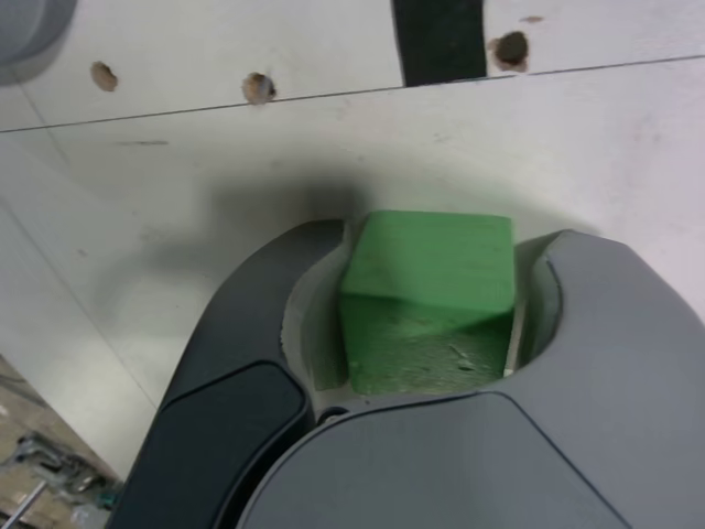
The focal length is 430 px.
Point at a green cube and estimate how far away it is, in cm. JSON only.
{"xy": [426, 287], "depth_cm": 10.4}
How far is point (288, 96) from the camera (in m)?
0.120
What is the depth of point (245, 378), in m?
0.072
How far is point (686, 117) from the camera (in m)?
0.097
